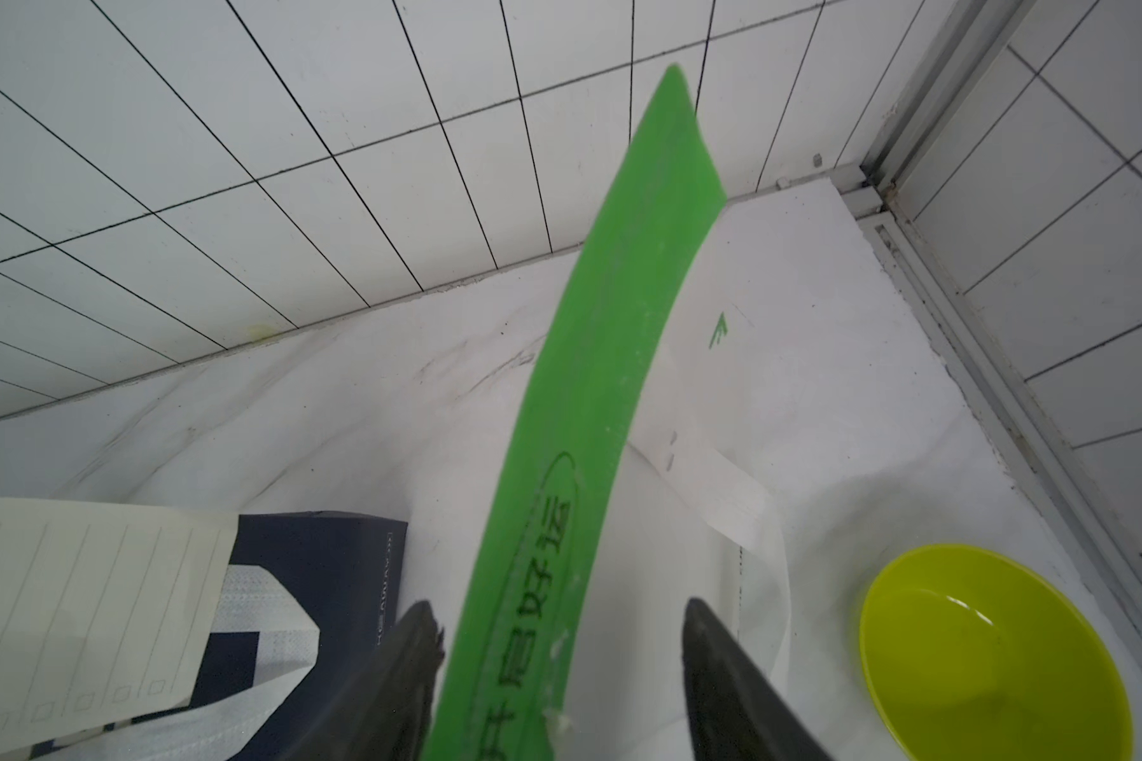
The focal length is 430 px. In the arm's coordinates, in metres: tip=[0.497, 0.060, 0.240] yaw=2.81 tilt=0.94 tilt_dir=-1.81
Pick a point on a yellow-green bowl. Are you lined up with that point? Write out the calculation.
Yellow-green bowl: at (988, 663)
Where the gripper would land if lowered straight down: (559, 624)
Offset right in the image ≈ 0.220 m
Offset up in the image ≈ -0.021 m
Image right, in the arm's axes = (cos(yaw), sin(yaw)) = (cos(2.81), sin(2.81)) = (-0.946, 0.326)
Image up, in the arm's axes = (-sin(yaw), cos(yaw)) = (-0.326, -0.946)
Move = offset right × image right + offset up × image up = 0.220 × (-0.946, 0.326) + (-0.021) × (-0.326, -0.946) = (-0.201, 0.092) m
New position = tip + move = (0.497, 0.060) + (-0.201, 0.092) = (0.296, 0.152) m
Length of the move = √((-0.201)² + 0.092²) = 0.221 m
Lined up (within 0.02 m)? 0.221 ≥ 0.02, so no
